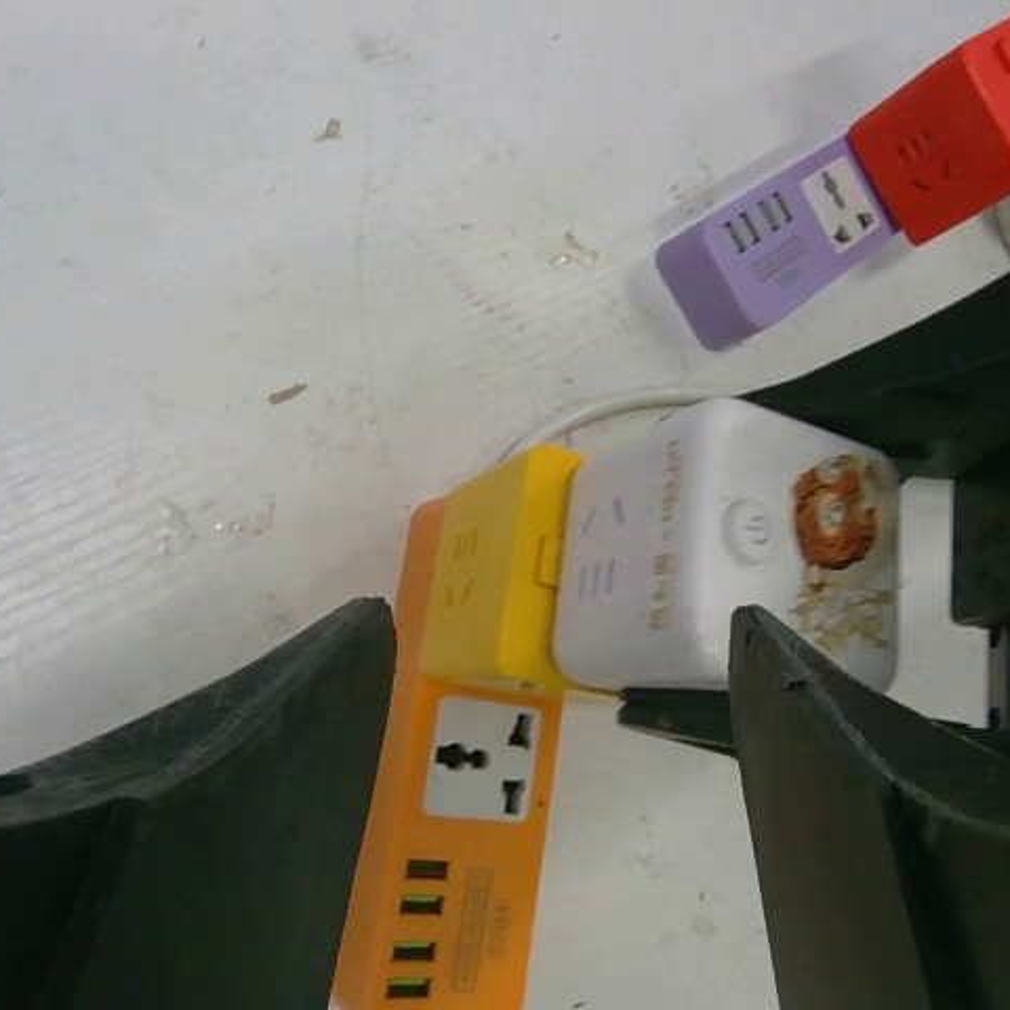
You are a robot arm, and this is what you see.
Which half of the photo, right or left, would you crop off to get rid of the adapter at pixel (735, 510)?

Right.

Rejecting the object shown lower in the frame, which of the red plug or the adapter would be chosen?

The red plug.

To spot the purple power strip near the beginning of an edge-to-edge sweep of the photo, should the sweep begin at the left or right edge?

Right.

Someone sees this photo directly on a screen. Which half, left or right, should they look at to find the adapter?

Right.

Suppose you tipped the photo onto its side so its top edge faced right. Which of the adapter or the purple power strip would sit nearer the right edge?

The purple power strip.

After a horizontal flip of the picture, would the red plug sit further to the right or left than the purple power strip?

Left.

